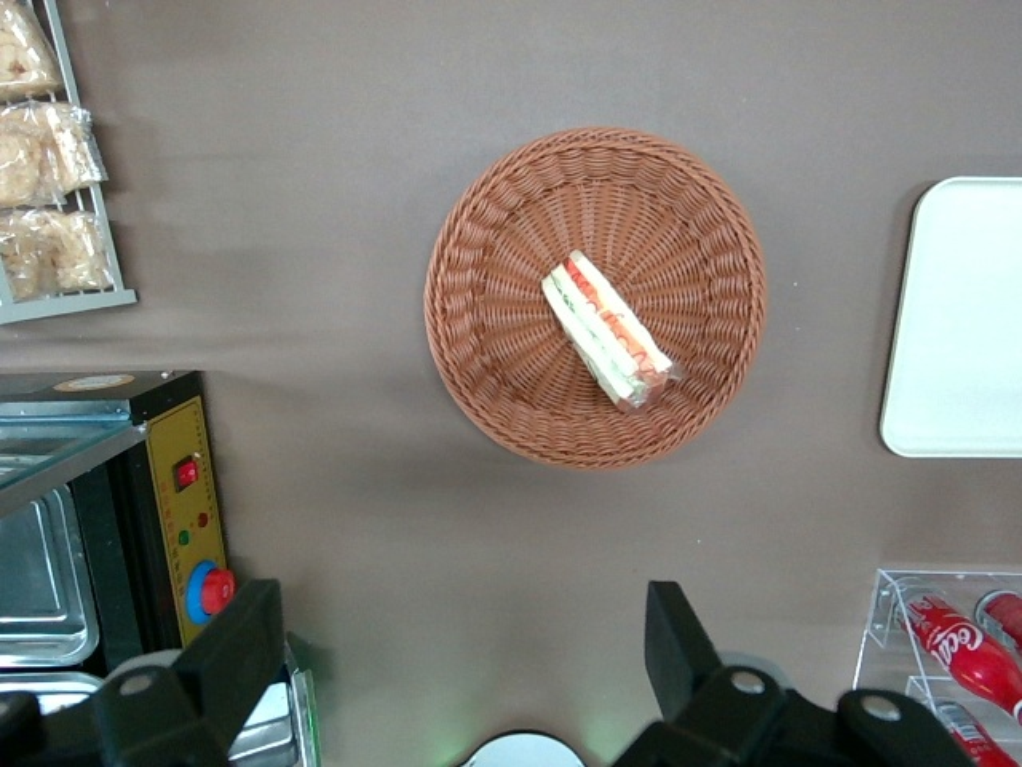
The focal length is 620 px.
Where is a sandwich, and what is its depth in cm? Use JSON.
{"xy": [607, 328], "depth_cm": 50.0}
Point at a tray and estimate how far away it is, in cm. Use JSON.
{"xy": [966, 320], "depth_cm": 58.6}
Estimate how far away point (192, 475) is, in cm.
57.1
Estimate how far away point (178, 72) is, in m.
0.536
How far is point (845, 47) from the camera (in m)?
0.530
